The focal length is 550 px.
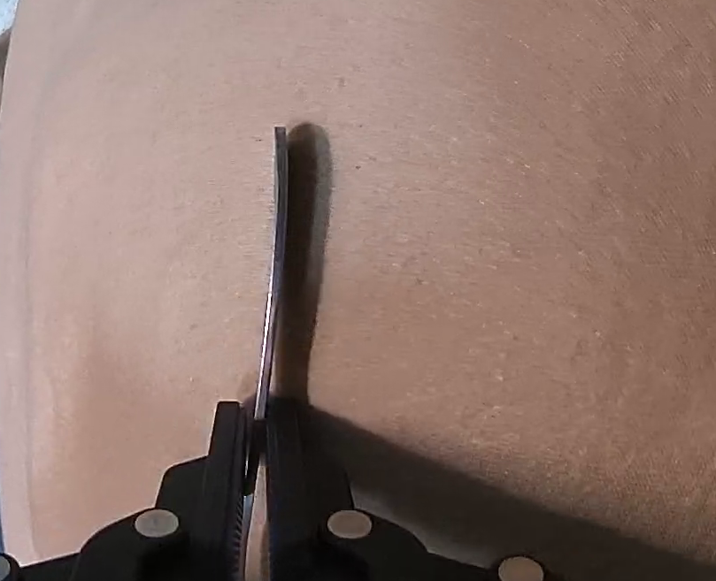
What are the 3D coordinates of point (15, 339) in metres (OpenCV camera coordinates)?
(-0.154, 0.024, 0.212)

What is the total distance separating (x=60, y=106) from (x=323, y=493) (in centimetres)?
18.3

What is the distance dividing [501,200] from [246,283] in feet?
0.202

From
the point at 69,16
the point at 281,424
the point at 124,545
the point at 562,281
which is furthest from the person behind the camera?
the point at 69,16

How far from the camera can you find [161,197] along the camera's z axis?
0.142 meters

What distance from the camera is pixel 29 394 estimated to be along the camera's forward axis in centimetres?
20.2

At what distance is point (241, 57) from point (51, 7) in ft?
0.503

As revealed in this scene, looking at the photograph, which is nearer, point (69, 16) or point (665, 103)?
point (665, 103)

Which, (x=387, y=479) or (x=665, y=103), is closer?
(x=665, y=103)

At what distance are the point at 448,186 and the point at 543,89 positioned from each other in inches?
0.96

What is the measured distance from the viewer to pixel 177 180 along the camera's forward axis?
138 millimetres

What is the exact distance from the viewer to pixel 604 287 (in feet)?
0.265

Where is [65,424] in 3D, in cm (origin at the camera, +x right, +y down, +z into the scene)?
(-10.9, 5.2, 18.1)

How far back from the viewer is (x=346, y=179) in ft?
0.354

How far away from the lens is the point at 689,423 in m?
0.073

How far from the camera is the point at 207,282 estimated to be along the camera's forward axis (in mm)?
131

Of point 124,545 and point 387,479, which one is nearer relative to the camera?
point 124,545

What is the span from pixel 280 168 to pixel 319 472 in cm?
6.1

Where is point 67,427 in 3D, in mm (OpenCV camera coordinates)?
(-107, 53, 180)

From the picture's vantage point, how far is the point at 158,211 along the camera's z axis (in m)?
0.143

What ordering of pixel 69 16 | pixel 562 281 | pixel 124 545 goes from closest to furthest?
pixel 124 545
pixel 562 281
pixel 69 16

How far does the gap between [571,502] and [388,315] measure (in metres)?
0.048

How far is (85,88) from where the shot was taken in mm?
171
